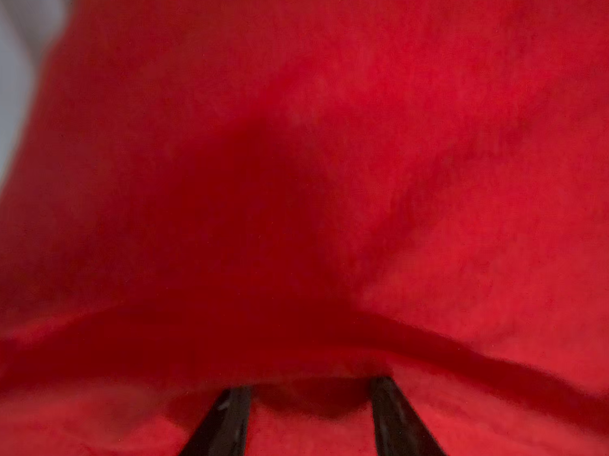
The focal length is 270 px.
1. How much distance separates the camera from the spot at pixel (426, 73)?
7.5 centimetres
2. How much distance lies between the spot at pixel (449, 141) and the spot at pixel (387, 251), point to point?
3.6 centimetres
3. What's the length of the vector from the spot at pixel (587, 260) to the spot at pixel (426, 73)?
7.4 centimetres
